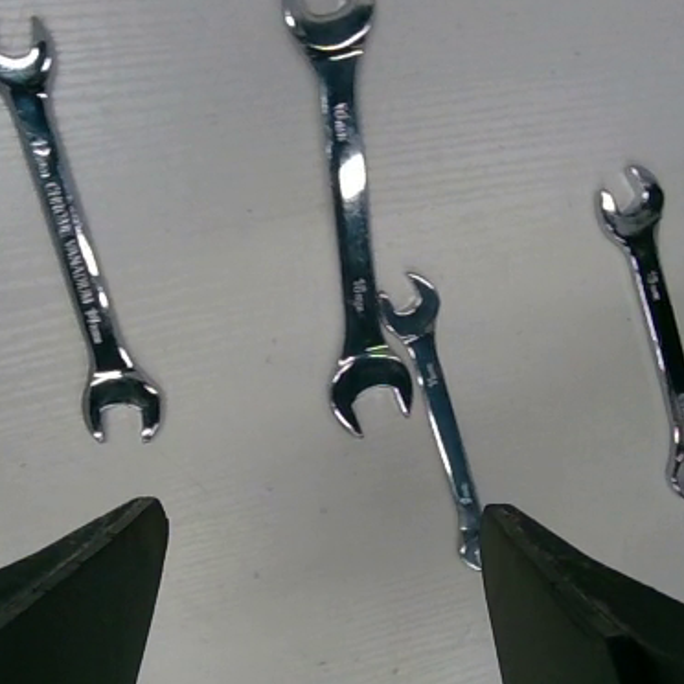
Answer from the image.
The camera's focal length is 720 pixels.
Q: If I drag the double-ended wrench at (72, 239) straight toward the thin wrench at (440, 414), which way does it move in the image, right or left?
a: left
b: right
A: b
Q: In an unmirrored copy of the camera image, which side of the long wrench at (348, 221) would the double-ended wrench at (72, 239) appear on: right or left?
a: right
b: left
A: b
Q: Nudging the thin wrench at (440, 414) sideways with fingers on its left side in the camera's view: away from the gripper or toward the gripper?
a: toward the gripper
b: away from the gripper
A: b
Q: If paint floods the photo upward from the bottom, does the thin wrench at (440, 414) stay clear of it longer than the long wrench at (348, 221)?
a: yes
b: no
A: b
